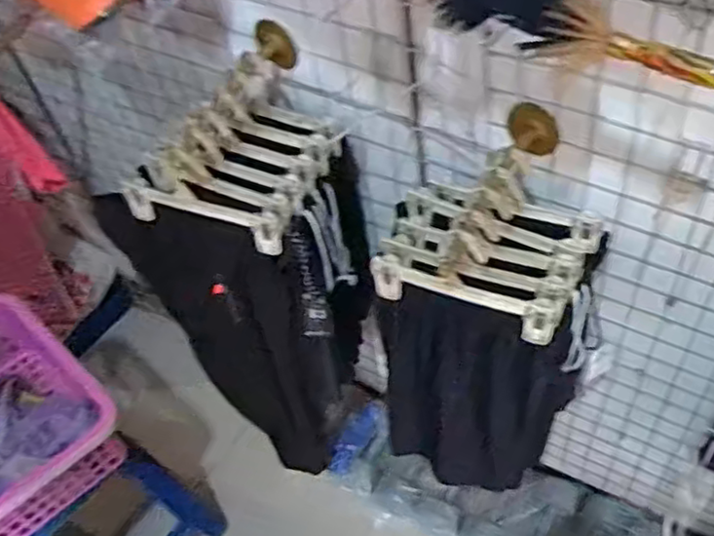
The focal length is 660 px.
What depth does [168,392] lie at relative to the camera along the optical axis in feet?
5.888

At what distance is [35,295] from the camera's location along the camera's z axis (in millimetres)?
1817

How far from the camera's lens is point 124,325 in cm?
216.4

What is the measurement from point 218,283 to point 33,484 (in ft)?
1.315

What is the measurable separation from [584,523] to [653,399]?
0.449 m

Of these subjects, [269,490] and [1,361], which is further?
[269,490]

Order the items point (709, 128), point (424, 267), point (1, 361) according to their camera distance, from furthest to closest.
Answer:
point (1, 361) > point (424, 267) > point (709, 128)

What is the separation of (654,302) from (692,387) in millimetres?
188

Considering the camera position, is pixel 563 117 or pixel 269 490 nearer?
pixel 563 117

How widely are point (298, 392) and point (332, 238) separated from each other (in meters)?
0.368

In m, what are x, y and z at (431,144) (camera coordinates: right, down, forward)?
(0.114, -0.180, 0.975)

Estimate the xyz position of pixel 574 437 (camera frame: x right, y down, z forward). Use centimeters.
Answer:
(45.6, 35.5, 131.3)

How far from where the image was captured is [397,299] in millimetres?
896

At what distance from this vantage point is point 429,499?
1.475 meters

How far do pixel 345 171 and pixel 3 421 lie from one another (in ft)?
2.386

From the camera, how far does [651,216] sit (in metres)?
0.819

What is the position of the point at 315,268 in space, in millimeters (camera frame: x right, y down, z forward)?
(-56, 2, 1032)

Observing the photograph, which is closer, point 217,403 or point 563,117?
point 563,117

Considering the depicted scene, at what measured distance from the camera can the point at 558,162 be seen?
84.6 cm

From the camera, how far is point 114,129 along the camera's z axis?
1.526m

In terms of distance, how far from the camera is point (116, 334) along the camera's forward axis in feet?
7.067

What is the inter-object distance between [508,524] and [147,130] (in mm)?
1146

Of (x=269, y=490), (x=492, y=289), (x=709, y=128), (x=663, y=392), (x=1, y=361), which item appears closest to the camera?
(x=709, y=128)
